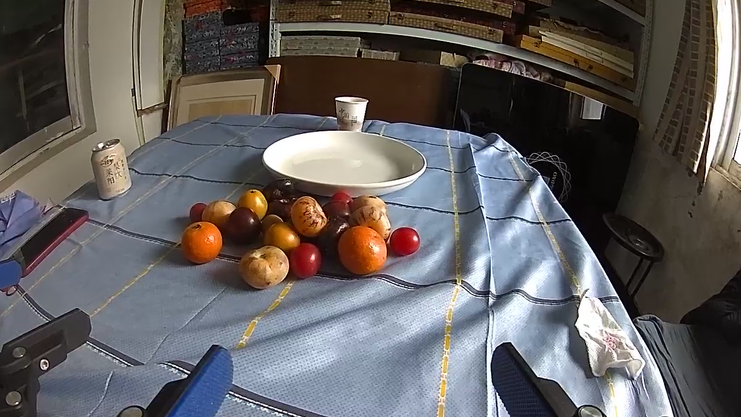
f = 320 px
The way the tan fruit at 263,266 must go, vertically in the frame, to land at the paper cup is up.
Along the camera's depth axis, the tan fruit at 263,266 relative to the white oval plate at 327,162 is closer.
Toward the white oval plate at 327,162, the tan fruit at 263,266 must move in the image in this vertical direction: up.
Compared with the tan fruit at 263,266, the paper cup is, in distance from the camera, farther.
